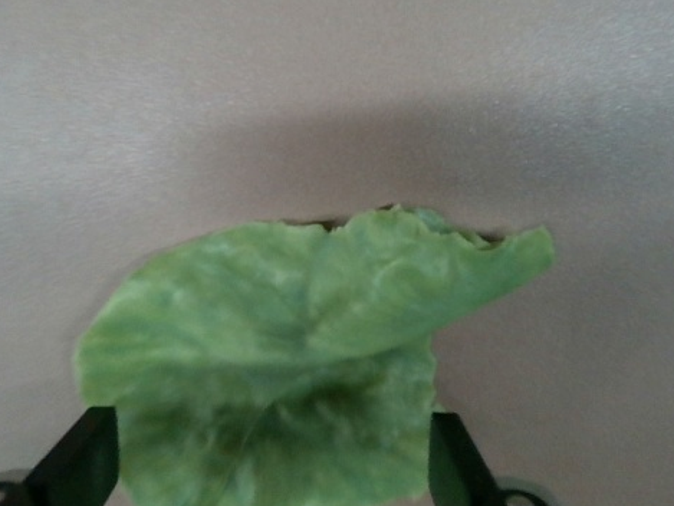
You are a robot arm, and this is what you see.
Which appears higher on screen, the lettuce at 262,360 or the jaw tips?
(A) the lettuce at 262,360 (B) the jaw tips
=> A
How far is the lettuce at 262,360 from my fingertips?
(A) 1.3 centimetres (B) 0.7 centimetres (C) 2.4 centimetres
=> C
